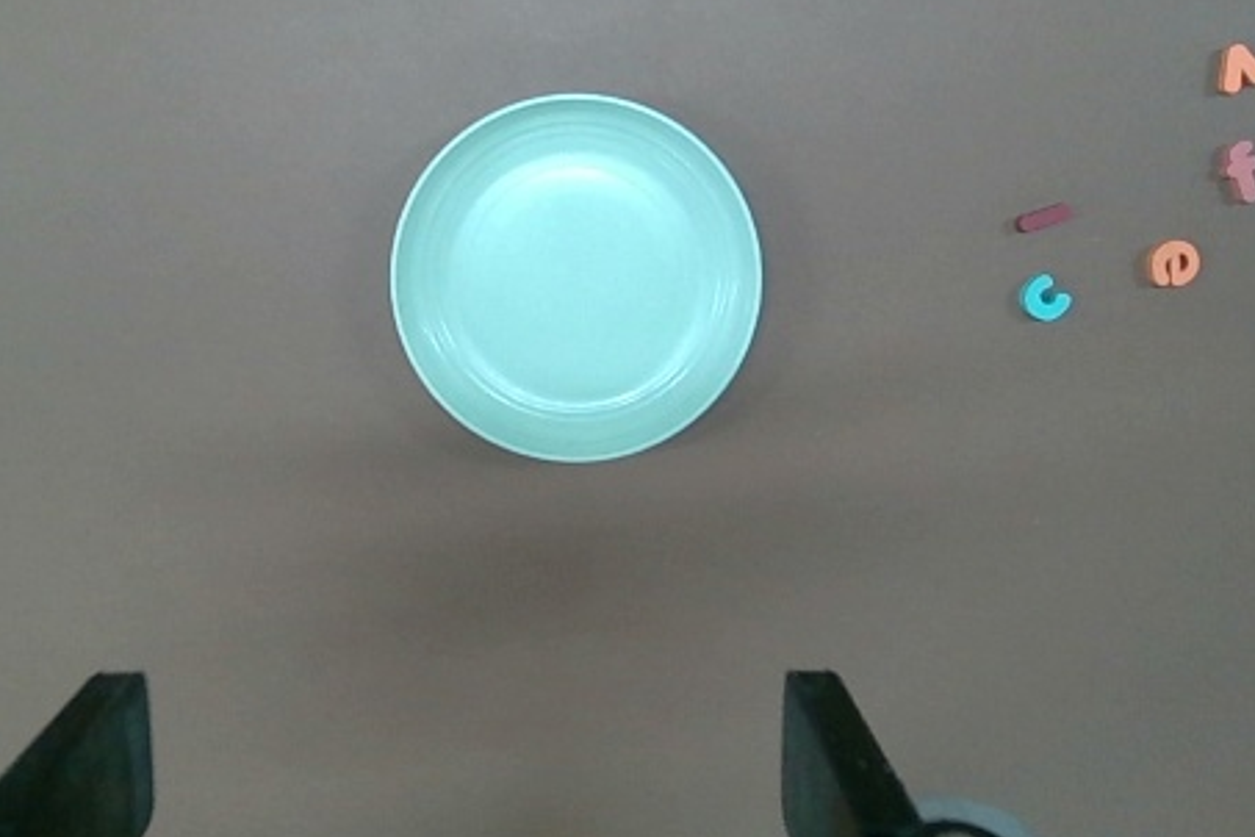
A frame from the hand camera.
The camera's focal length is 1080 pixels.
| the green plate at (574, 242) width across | 19.7 cm |
